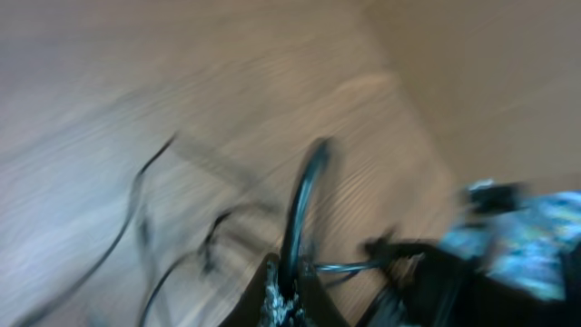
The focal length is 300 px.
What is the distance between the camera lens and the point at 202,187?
1.354 ft

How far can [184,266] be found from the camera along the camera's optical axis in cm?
37.4

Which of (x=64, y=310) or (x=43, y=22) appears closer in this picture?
(x=64, y=310)

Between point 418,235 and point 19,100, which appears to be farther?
point 418,235

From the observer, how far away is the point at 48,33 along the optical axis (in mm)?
359

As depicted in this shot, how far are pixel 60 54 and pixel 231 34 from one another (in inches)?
9.89

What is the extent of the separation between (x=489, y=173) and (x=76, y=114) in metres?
0.844

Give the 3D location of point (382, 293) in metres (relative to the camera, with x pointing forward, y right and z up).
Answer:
(0.533, 0.165, -0.235)

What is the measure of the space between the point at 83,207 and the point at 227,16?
379 mm

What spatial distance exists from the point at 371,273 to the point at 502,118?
18.20 inches

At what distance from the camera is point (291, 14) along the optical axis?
0.609 m

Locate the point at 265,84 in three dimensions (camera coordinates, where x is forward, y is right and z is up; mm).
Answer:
(522, -46, 140)

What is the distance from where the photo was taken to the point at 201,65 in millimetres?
462

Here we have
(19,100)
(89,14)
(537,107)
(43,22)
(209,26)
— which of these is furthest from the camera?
(537,107)

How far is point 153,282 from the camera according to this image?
351 millimetres

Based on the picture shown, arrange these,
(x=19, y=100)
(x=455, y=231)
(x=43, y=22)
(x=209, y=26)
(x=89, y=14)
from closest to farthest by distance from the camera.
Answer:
(x=19, y=100), (x=43, y=22), (x=89, y=14), (x=209, y=26), (x=455, y=231)

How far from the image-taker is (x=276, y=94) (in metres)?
0.529

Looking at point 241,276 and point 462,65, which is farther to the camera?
point 462,65

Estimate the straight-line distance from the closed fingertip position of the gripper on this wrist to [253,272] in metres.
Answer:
0.351

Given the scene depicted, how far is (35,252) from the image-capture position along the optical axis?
0.986 feet

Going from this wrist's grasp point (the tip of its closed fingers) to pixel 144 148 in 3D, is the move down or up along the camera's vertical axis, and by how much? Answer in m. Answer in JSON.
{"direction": "up", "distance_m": 0.054}

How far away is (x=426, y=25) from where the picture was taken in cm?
67.8

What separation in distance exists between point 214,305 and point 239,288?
0.038 metres

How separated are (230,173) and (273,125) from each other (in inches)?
4.75

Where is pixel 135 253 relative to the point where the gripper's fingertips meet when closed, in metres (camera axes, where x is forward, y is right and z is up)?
(0.253, -0.184, -0.073)

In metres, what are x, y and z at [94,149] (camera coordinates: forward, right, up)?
(0.353, -0.237, 0.018)

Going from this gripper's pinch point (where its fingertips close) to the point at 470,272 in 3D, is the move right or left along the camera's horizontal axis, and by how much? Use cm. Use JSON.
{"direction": "right", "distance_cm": 13.8}
